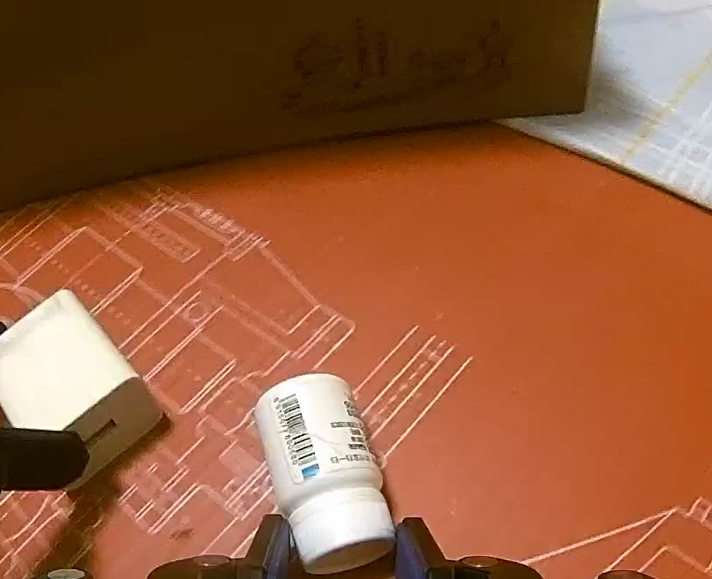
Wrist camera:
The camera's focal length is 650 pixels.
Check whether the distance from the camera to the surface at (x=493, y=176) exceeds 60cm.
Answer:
no
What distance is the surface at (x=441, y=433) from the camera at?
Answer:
18.7cm
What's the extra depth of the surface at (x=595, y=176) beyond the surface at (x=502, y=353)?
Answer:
4.9cm
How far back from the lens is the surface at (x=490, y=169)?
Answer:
26.0cm
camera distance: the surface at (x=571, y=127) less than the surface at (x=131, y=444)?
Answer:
no
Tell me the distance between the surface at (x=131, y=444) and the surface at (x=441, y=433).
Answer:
9.4cm
